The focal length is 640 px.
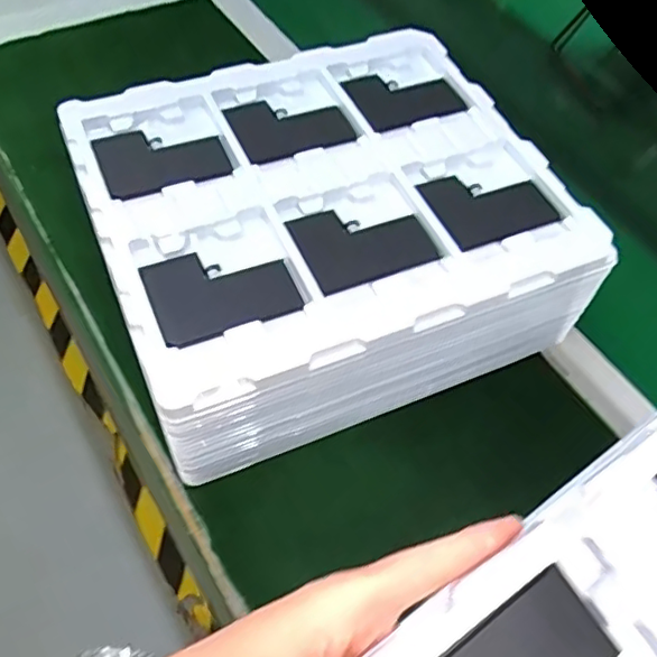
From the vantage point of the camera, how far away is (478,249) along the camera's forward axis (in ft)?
1.432

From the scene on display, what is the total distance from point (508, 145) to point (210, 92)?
23.4 cm

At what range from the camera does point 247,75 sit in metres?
0.521

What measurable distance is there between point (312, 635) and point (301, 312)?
0.680 ft

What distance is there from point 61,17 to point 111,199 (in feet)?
1.719

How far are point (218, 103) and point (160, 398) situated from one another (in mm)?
261

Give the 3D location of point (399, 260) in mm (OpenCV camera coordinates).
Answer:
(47, -45, 428)

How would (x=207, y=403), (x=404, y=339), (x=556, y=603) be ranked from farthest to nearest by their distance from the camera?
(x=404, y=339) > (x=207, y=403) > (x=556, y=603)

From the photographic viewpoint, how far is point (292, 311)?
1.315 feet

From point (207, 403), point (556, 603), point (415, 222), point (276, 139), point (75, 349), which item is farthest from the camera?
point (75, 349)

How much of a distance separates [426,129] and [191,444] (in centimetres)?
29.5

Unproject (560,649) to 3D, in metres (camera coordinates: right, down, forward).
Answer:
(0.089, 0.124, 0.248)

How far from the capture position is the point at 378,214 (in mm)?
451

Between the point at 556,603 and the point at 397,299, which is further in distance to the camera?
the point at 397,299

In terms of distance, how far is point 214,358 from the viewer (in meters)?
0.375

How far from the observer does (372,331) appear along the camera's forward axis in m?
0.386

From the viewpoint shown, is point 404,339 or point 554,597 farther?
point 404,339

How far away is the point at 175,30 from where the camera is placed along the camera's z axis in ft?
2.490

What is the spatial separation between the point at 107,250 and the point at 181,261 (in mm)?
49

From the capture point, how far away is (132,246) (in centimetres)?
41.6

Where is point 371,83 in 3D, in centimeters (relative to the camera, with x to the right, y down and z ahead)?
(3.6, -20.4, 53.7)

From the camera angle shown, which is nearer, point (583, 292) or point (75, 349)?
point (583, 292)

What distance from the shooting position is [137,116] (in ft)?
1.609
